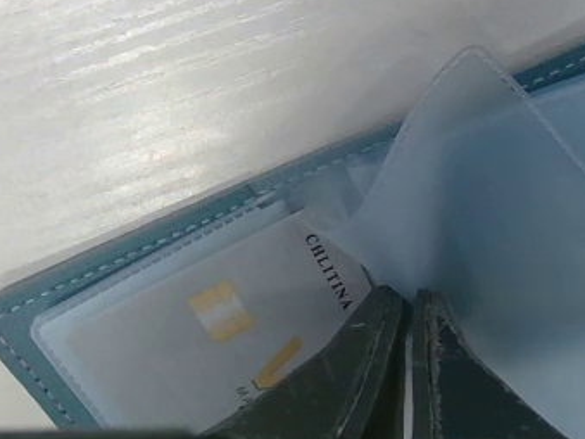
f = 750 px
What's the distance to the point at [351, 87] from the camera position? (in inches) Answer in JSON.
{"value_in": 5.3}
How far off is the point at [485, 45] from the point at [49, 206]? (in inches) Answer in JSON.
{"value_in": 3.3}
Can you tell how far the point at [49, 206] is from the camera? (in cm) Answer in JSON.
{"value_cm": 14.8}
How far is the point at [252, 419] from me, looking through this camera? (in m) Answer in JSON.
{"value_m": 0.084}
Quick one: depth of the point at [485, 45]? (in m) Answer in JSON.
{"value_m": 0.129}
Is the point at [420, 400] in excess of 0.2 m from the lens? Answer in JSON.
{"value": false}
